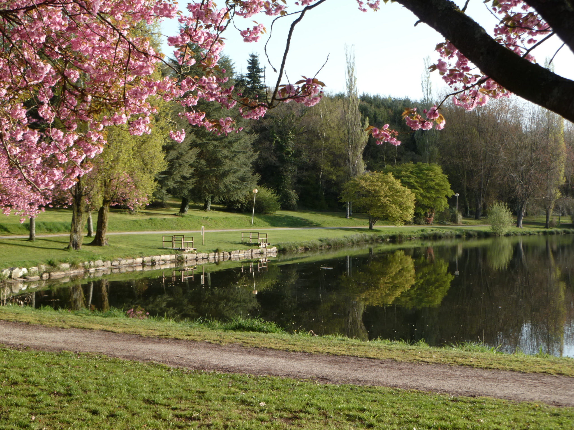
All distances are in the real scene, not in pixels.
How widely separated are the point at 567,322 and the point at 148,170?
57.4ft

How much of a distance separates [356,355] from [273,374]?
76.8 inches

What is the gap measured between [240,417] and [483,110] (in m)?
58.3

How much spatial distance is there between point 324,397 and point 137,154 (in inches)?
697

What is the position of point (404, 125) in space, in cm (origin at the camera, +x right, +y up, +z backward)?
(1566, 1189, -6125)

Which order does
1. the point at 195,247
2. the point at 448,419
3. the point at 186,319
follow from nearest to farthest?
the point at 448,419
the point at 186,319
the point at 195,247

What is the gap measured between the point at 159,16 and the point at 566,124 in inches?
2672

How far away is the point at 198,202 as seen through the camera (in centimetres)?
3969

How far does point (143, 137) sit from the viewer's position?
20891 millimetres

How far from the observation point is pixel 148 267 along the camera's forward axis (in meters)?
20.5

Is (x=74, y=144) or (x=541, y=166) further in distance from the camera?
(x=541, y=166)

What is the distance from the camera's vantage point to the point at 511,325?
12977 mm

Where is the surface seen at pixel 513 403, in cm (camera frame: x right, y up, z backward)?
(268, -223, -543)

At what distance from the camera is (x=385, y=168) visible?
51.2m

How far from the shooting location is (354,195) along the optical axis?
41.3 metres

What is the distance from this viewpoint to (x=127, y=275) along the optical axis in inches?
727

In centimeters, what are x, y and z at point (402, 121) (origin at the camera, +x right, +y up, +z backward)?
(1460, 1180, -5822)

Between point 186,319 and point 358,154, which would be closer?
point 186,319

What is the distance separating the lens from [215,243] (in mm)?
26328

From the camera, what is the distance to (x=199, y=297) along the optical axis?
15.3 metres

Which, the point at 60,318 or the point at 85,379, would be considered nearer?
the point at 85,379

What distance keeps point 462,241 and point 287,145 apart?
20759 mm

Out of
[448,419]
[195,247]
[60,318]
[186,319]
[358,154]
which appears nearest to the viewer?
[448,419]
